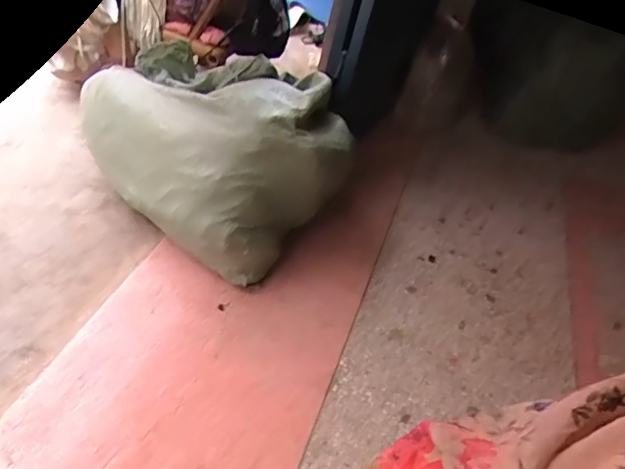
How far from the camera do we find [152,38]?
1.609 metres

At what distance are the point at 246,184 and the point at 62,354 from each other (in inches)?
19.54

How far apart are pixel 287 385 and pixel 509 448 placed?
805 millimetres

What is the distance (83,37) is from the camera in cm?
161.4

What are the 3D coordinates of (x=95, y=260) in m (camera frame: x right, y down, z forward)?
(-0.511, 0.061, 1.199)

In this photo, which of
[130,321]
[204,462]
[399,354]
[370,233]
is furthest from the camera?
[370,233]

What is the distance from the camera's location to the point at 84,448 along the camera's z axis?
0.872m

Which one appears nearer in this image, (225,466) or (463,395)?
(225,466)

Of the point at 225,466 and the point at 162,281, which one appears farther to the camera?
the point at 162,281

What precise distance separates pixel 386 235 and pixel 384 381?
426 mm

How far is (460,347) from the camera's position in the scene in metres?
1.246

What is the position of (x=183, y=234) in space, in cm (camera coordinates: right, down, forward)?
(-28.8, 0.1, 113.6)

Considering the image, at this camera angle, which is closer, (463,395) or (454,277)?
(463,395)

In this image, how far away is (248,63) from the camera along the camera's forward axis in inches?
49.25

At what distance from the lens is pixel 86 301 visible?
1.113 meters

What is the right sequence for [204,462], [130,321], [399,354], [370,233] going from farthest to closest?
[370,233] → [399,354] → [130,321] → [204,462]

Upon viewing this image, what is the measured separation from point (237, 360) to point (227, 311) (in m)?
0.129

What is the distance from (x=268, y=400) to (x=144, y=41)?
1220mm

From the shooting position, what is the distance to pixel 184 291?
3.762ft

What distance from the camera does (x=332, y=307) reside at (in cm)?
123.9

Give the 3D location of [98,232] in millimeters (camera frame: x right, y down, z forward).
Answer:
(-526, -5, 1249)

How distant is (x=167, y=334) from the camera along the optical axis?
1.074 metres

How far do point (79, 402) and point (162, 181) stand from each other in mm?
459
